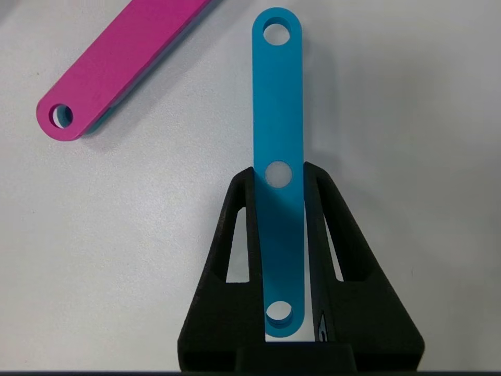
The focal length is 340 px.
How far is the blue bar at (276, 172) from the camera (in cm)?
12.8
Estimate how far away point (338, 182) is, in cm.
14.7
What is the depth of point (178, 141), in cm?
14.5
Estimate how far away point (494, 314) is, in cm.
15.3
